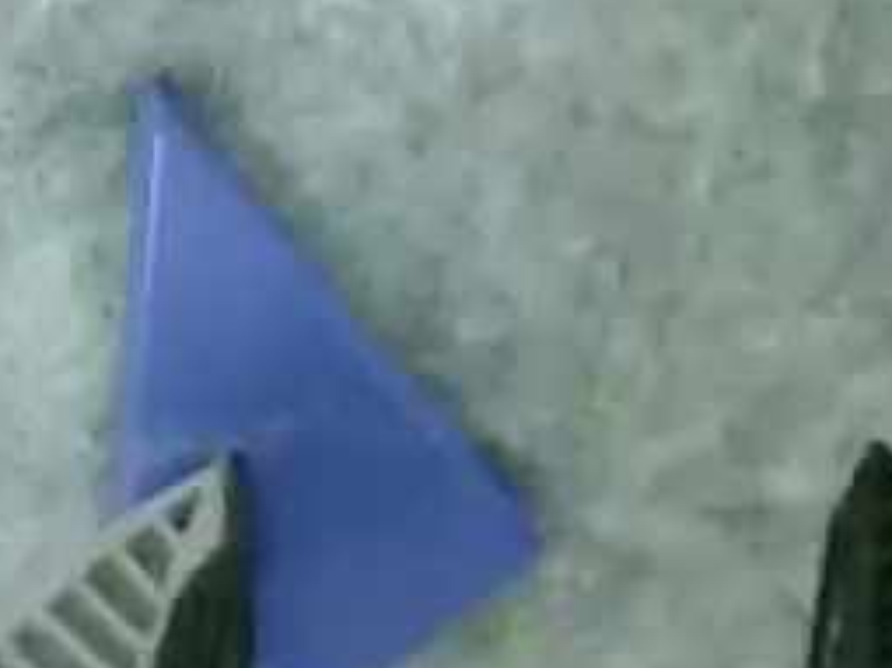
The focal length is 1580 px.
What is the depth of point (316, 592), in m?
0.125
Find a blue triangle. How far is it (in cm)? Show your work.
Position in the image: (386, 526)
Edge pixels: (112, 490), (351, 319)
Apparent size = √((351 − 112)² + (490 − 319)²) = 294 px
Real size ≈ 2.3 cm
Depth = focal length × real size ÷ apparent size = 1580 × 2.3 ÷ 294 = 12.4 cm
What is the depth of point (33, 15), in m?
0.112
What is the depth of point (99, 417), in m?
0.123
